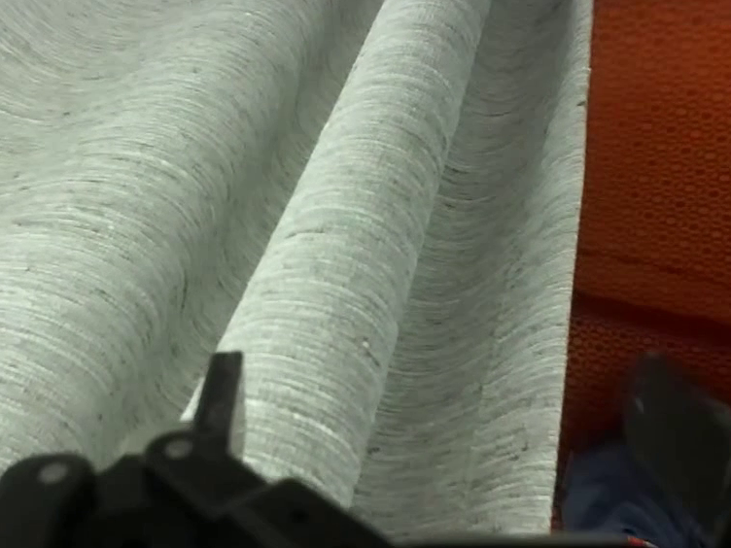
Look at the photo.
Depth-wise, which is further back, the point at (553, 261) or the point at (726, 314)?
the point at (726, 314)

Depth reading at the point at (494, 422)?
28.9 centimetres

Does the camera see the point at (585, 413) from a shorter distance than the point at (132, 354)? Answer yes or no.
no

Okay, the point at (247, 197) versus the point at (645, 19): which one's closer to the camera?
the point at (247, 197)

Estimate, in the real 3D scene, the distance from the point at (247, 197) to the point at (645, 19).
65.7 centimetres

